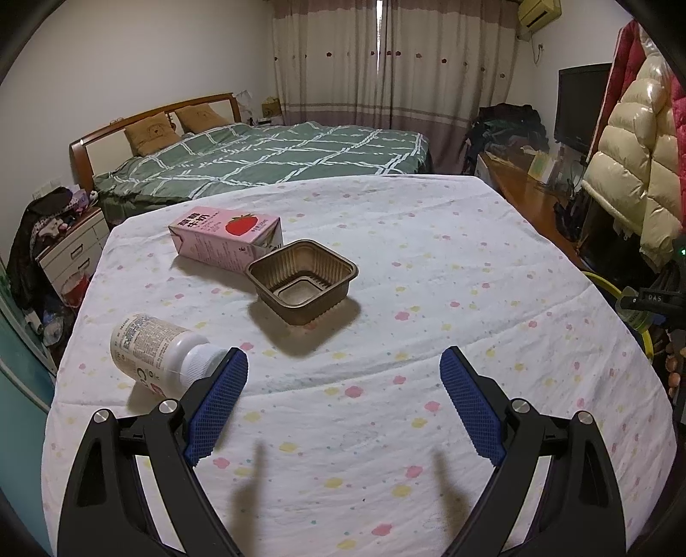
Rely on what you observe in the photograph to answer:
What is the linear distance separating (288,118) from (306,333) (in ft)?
11.341

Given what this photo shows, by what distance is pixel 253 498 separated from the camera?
3.85 inches

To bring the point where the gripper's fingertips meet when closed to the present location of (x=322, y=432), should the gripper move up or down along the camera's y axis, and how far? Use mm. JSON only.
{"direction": "down", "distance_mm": 50}

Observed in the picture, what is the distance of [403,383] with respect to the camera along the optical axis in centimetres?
15.7

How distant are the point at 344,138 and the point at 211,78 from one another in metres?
1.836

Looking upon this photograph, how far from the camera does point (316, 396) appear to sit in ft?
0.491

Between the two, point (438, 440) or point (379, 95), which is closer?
point (438, 440)

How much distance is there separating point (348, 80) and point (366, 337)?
321.9 centimetres

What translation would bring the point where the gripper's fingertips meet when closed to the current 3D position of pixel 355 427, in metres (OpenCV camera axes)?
(0.009, 0.048, 0.004)

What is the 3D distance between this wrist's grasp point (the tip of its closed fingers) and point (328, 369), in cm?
4.1

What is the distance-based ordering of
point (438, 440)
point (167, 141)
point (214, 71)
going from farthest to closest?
point (214, 71) → point (167, 141) → point (438, 440)

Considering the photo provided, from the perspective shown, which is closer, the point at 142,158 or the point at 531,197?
the point at 531,197

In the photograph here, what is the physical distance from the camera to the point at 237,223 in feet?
0.754

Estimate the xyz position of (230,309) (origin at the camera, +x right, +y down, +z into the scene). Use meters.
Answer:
(-0.090, 0.022, 0.203)

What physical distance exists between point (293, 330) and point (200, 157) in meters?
1.773

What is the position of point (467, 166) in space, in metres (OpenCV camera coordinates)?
(1.305, -1.188, 2.277)

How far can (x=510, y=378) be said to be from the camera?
0.152 m

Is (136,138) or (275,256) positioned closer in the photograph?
(275,256)

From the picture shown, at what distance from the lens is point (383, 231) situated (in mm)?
298

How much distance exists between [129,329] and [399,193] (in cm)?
36.1

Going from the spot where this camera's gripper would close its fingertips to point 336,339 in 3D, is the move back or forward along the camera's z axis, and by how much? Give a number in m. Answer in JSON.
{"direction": "forward", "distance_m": 0.053}

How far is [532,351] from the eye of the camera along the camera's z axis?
16.8 centimetres

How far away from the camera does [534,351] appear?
0.167 meters

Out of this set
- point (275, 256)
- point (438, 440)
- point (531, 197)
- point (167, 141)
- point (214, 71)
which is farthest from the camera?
point (214, 71)

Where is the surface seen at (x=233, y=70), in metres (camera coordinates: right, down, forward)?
(-1.219, -2.424, 2.088)

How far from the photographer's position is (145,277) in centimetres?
23.2

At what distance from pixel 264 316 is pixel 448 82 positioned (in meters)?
3.088
